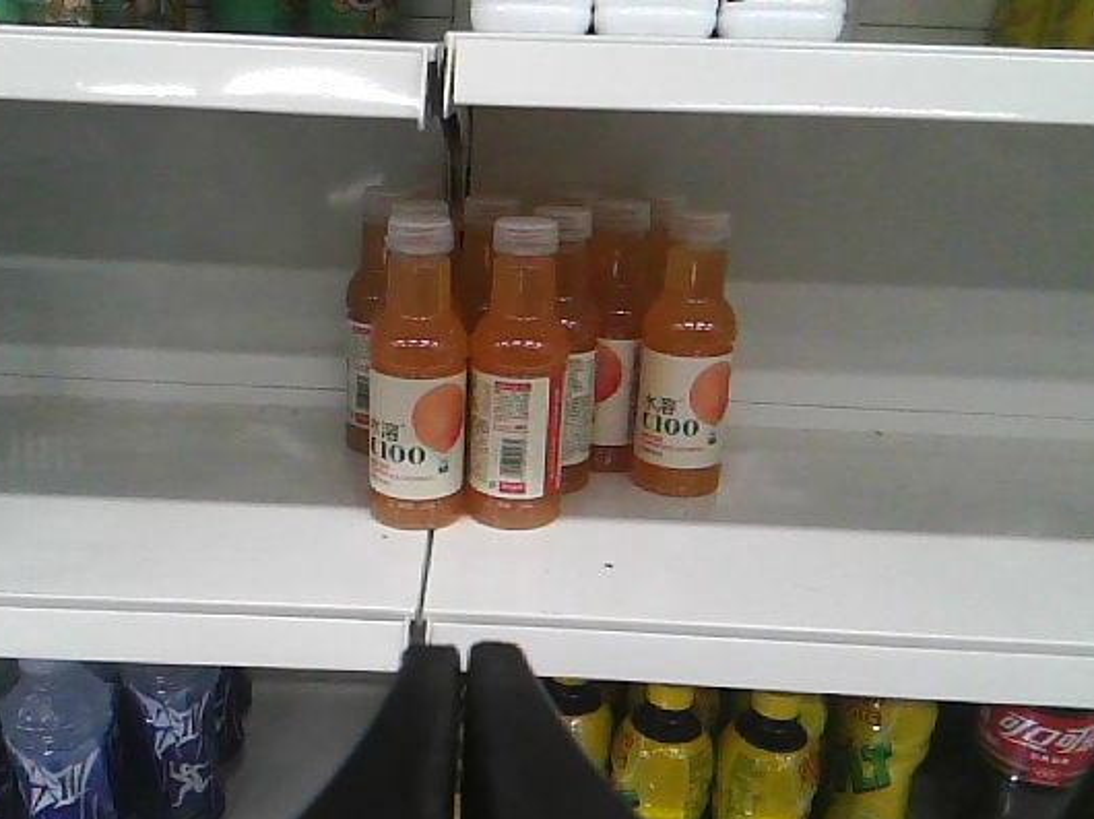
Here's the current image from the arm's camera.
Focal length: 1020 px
Using the usual image convention with the origin at the top-left corner, which has a smaller row index: the orange juice bottle at (688, 320) or the coke?
The orange juice bottle.

If you guide a person sharing the camera's view toward the coke by clock directions, with 12 straight ahead, is it closer to 3 o'clock or 9 o'clock?
3 o'clock.

From the camera's view, the space between the coke and the orange juice bottle at (688, 320) lies on which side of the orange juice bottle at (688, 320), right or left?
Right.

If a waterline drawn on the image rose steadily from its bottom edge, which of the orange juice bottle at (688, 320) or the coke would it reach last?
The orange juice bottle.

